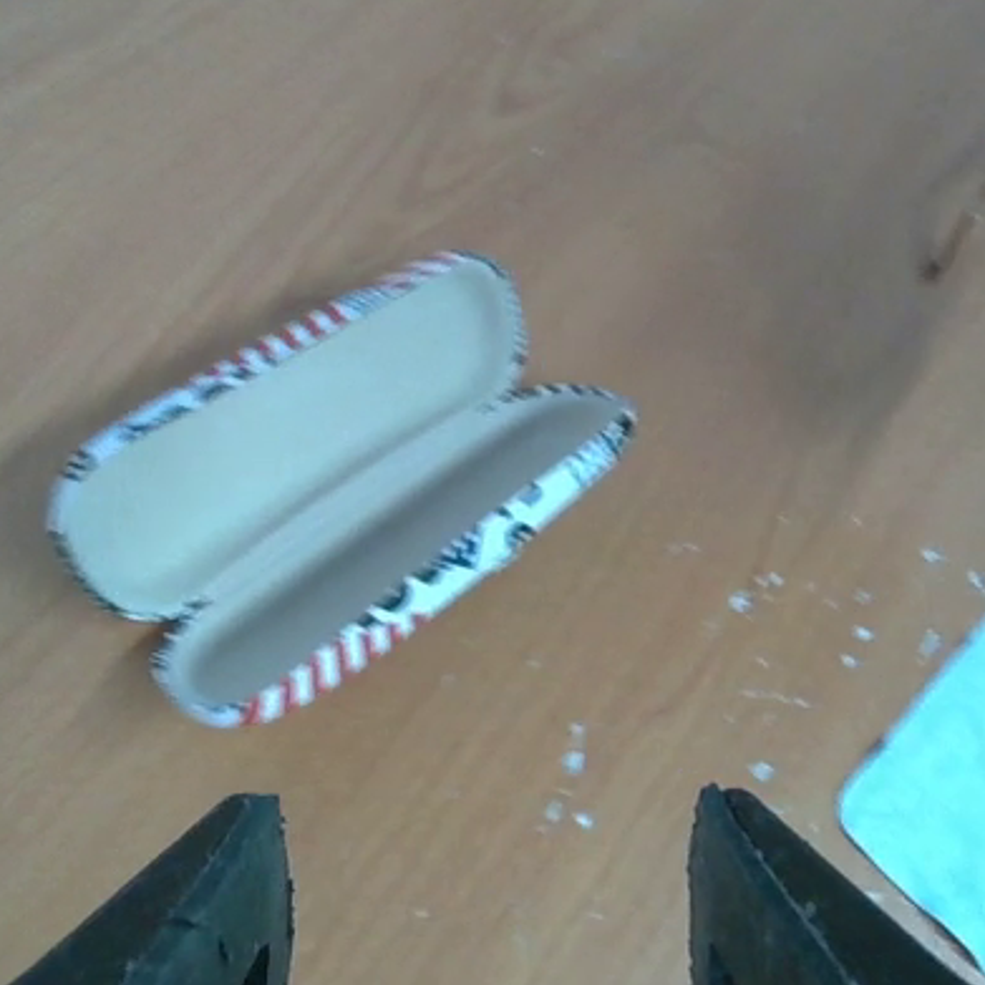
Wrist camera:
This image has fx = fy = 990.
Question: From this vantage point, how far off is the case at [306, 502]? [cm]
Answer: About 30.4 cm.

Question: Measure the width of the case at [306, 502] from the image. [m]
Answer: Probably around 0.092 m.

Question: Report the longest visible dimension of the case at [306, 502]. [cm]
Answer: Around 15.6 cm long.

